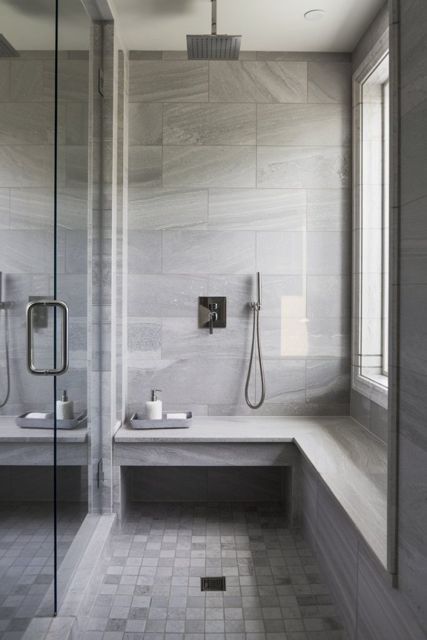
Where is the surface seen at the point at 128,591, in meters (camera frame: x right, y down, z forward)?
(-0.36, 1.16, 2.16)

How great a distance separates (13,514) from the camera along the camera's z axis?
145 cm

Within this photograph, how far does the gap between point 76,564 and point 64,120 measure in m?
1.82

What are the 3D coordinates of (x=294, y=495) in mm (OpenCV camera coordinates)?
(445, 968, 2791)

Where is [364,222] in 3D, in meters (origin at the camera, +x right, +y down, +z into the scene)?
(0.91, -0.59, 3.03)

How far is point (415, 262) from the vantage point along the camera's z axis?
1316 mm

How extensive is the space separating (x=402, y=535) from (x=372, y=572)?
1.12ft

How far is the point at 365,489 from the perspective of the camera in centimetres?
208

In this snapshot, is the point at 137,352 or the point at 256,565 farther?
the point at 137,352

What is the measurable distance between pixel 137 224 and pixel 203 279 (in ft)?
1.73

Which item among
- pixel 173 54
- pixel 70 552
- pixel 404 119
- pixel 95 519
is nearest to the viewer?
pixel 404 119

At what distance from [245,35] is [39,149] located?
74.0 inches

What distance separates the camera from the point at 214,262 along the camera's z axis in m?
3.15

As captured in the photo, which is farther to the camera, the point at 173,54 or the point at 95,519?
the point at 173,54

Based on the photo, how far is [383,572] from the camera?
1506 millimetres

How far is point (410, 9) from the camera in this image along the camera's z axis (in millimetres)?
1353

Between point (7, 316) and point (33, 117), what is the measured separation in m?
0.62

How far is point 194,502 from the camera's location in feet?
10.4

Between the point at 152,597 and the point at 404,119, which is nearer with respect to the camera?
the point at 404,119

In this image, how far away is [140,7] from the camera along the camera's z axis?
8.66ft

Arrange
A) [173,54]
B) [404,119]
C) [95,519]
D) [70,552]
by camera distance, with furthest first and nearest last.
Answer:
1. [173,54]
2. [95,519]
3. [70,552]
4. [404,119]

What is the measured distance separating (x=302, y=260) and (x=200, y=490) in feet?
5.19

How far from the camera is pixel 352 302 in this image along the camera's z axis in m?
3.17
